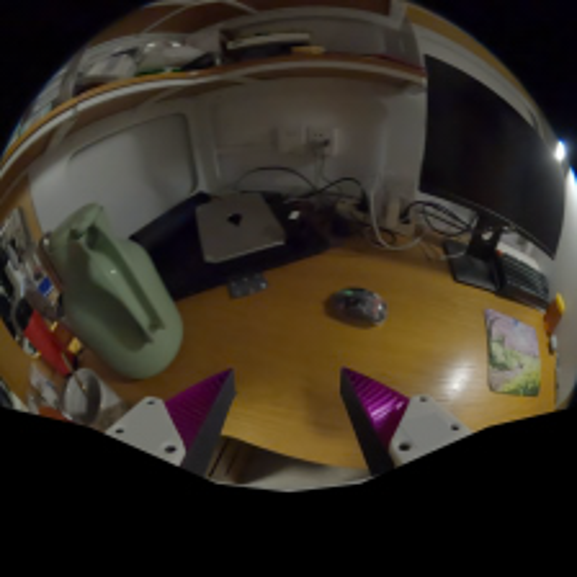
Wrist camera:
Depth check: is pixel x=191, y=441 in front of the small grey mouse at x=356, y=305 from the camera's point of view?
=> yes
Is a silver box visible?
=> yes
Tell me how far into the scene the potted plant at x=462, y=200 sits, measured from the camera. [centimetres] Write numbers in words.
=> can't see any potted plant
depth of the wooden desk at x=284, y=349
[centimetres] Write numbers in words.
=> thirty-five centimetres
